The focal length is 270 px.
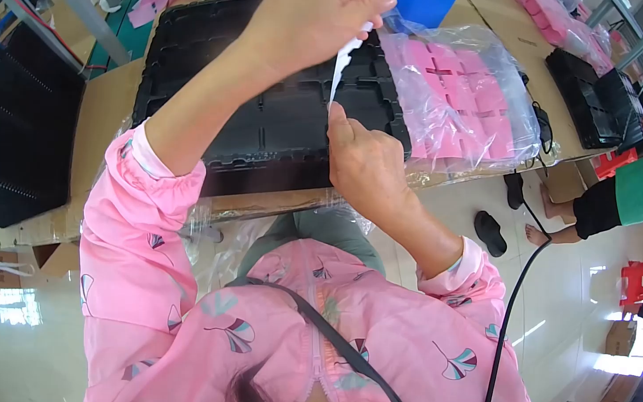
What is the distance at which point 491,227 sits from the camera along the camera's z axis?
1.19 meters

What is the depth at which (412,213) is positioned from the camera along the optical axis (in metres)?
0.25

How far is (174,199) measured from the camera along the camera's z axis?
194 millimetres

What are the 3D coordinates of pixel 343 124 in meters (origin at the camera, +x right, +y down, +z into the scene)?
(0.021, -0.069, 0.238)

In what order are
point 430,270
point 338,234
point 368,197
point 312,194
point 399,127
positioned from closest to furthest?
point 368,197 < point 430,270 < point 399,127 < point 312,194 < point 338,234

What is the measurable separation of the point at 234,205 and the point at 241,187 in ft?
0.10

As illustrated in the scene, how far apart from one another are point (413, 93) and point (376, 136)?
25.0cm

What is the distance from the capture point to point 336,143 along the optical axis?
230 mm

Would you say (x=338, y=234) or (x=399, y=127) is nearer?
(x=399, y=127)

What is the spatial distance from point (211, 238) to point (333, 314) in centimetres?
96.3

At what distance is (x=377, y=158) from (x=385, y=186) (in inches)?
0.98

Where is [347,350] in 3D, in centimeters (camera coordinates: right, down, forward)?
(2.6, 13.4, 21.8)

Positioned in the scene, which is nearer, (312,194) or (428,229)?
(428,229)

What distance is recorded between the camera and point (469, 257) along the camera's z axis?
27.6cm

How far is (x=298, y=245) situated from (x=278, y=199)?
0.10 meters

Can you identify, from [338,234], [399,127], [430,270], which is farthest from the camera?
[338,234]

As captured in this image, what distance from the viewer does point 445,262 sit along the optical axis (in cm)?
27.5

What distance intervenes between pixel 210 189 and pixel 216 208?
0.03m

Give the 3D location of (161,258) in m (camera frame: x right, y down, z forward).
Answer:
(-0.140, 0.052, 0.206)

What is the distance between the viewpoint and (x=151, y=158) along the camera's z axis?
6.20 inches

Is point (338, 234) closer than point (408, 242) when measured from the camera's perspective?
No

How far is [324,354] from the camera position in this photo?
0.21m

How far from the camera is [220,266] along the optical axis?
3.586ft
